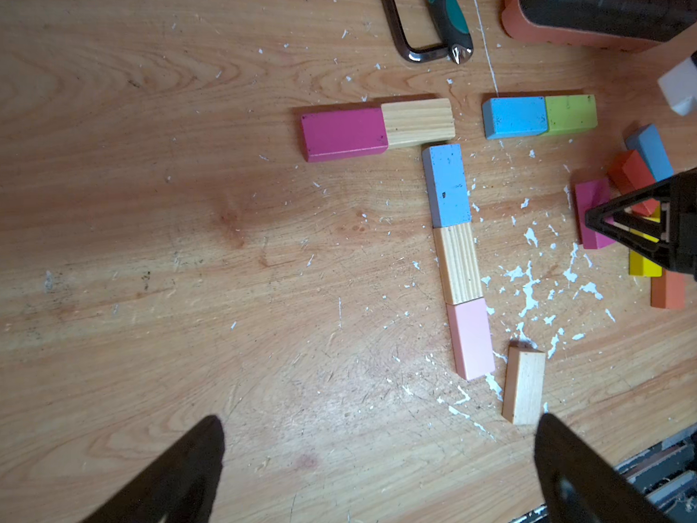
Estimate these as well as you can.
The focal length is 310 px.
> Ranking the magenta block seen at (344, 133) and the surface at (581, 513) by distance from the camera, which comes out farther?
the magenta block seen at (344, 133)
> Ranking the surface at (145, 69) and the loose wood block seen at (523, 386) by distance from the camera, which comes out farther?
the loose wood block seen at (523, 386)
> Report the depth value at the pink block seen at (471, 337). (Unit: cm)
24.7 cm
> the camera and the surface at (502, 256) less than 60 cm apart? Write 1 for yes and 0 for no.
1
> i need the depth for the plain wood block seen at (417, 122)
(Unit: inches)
9.3 in
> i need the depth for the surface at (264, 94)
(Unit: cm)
22.4 cm
